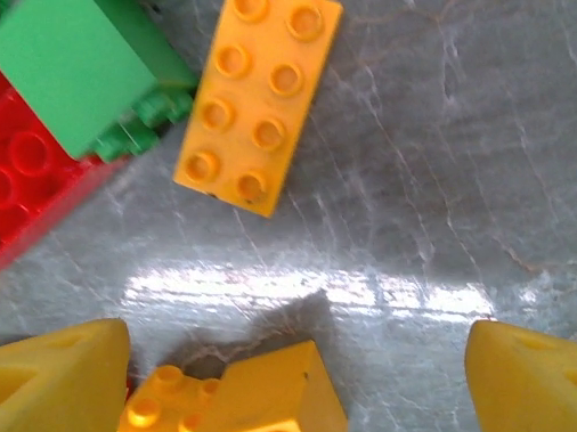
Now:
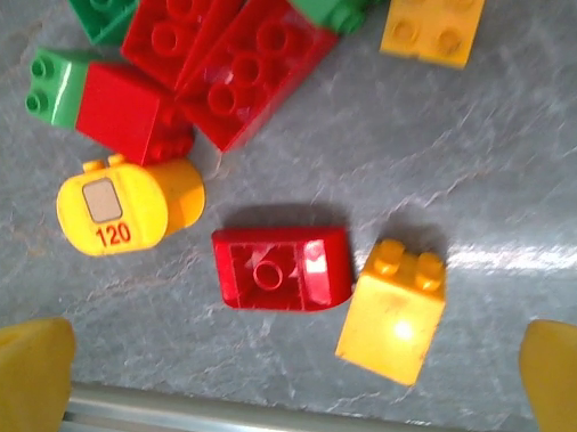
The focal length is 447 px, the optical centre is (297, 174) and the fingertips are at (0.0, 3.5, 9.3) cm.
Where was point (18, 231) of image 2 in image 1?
out of view
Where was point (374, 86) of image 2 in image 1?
[172, 215]
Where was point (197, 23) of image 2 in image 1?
out of view
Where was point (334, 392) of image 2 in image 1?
out of view
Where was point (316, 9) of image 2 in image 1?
[73, 138]
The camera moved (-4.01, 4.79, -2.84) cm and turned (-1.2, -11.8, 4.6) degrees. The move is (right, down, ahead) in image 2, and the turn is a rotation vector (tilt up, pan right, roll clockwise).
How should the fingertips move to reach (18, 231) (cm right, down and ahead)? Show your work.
Same point in image 1: out of view, so can't triangulate
Depth: about 26.7 cm
Right of the camera: about -16.9 cm
Down from the camera: about 3.5 cm
Offset = (right, down, depth) - fingertips = (-16.9, 3.5, 26.7) - (0.0, 3.5, 9.3) = (-16.9, 0.0, 17.4) cm
If I closed now, would that point be between the fingertips? no
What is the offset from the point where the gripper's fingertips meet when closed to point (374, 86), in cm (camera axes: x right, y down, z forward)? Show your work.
Same point in image 1: (172, 215)
Lens distortion: small
With the camera's turn undone = (172, 215) rotated by (1.2, 11.8, -4.6) degrees = (270, 210)
Shift in y = 210 - 86 = 124 px
Pixels from centre = 210 - 174 = 36 px
Depth = (focal length * move down - pixels from centre * move ahead) / shift = (447 * 4.79 - 36 * (-2.84)) / 124 = (2141.13 - (-102.24)) / 124 = 2243.37 / 124 = 18.1 cm
Right of the camera = (x - centre x) * depth / focal length = (374 - 297) * 18.1 / 447 = 3.1 cm
Down from the camera = (y - centre y) * depth / focal length = (86 - 174) * 18.1 / 447 = -3.6 cm
Offset = (right, down, depth) - fingertips = (3.1, -3.6, 18.1) - (0.0, 3.5, 9.3) = (3.1, -7.1, 8.8) cm
If I closed now, would that point be between the fingertips? no
